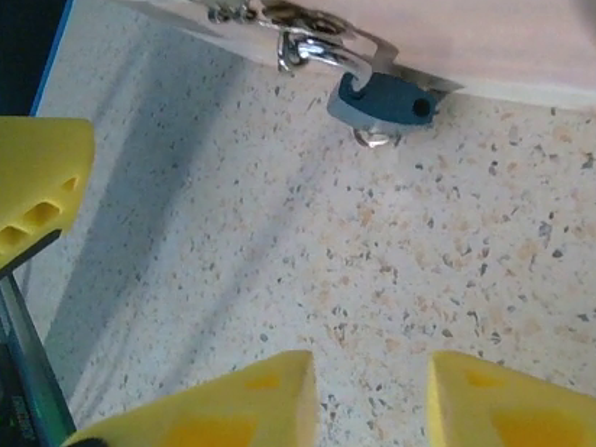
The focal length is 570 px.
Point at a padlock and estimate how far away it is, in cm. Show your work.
Location: (391, 106)
Edges: (331, 94), (433, 114)
Span in the image = √((433 − 331)² + (114 − 94)²) = 104 px
True span ≈ 2.7 cm
Distance from the camera = focal length × true span / span in the image = 570 × 2.7 / 104 = 14.8 cm
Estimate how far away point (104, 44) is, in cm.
40.8
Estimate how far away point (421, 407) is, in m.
0.140
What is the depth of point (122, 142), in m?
0.334
